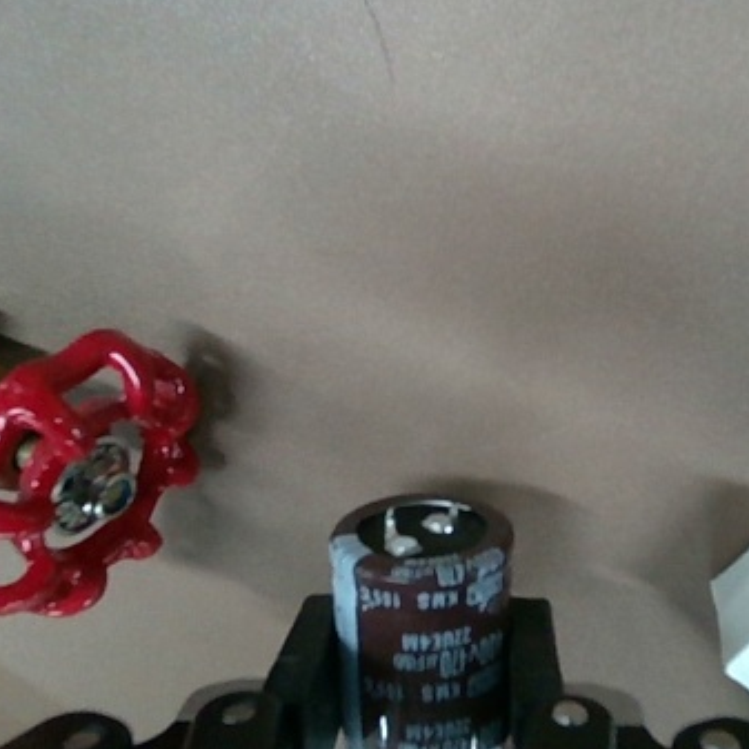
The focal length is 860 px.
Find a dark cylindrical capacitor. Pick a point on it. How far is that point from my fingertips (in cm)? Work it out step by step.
Where the fingertips would meet: pixel (424, 677), depth ≈ 16.4 cm
Dark cylindrical capacitor: pixel (421, 687), depth ≈ 13.4 cm
Ahead = object depth - fingertip depth = 13.4 - 16.4 = -3.0 cm
Right of the fingertips ≈ 0.1 cm
Down from the fingertips ≈ -1.0 cm
Straight-line distance = √(ahead² + right² + down²) = √((-3.0)² + 0.1² + (-1.0)²) = 3.2 cm
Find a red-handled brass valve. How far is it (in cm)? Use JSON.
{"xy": [61, 467], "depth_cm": 13.2}
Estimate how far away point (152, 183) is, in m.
0.158
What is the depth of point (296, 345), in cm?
16.5
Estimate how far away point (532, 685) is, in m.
0.129
